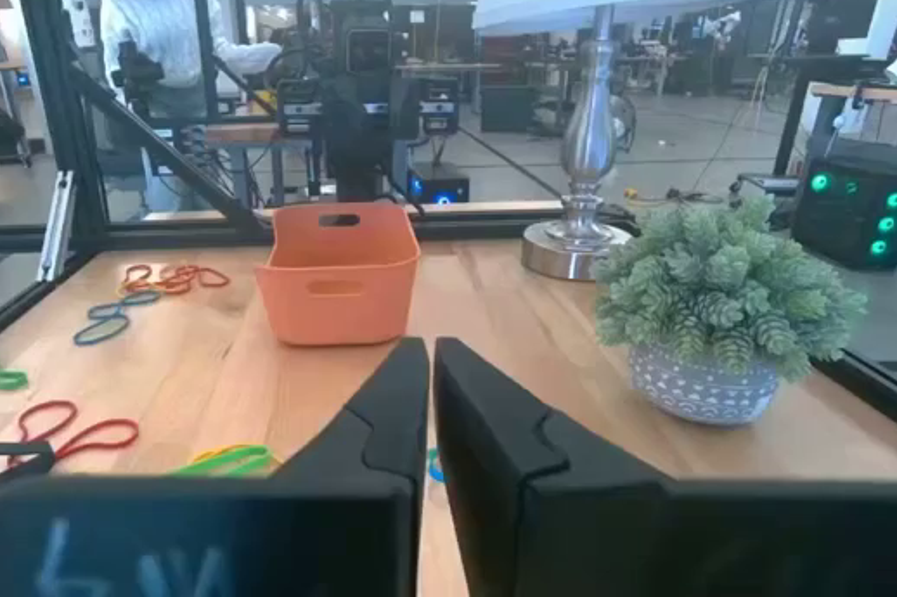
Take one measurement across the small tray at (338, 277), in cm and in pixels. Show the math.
True span ≈ 13.0 cm
Edge pixels: (257, 274), (416, 274)
Span in the image = 416 - 257 = 159 px
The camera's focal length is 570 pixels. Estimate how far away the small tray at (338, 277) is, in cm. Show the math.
Depth = focal length · true span / span in the image = 570 · 13.0 / 159 = 46.6 cm
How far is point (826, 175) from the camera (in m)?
3.377
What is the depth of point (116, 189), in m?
0.822
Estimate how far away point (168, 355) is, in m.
0.490
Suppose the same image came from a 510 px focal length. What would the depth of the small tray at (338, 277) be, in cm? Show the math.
Depth = focal length · true span / span in the image = 510 · 13.0 / 159 = 41.7 cm
